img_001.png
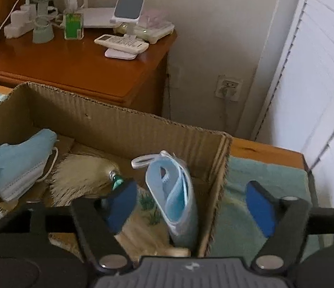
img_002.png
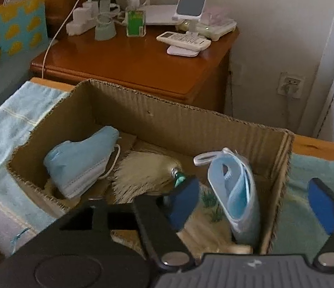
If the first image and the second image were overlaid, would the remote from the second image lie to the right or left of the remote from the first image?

right

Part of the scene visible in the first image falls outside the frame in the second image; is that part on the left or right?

right

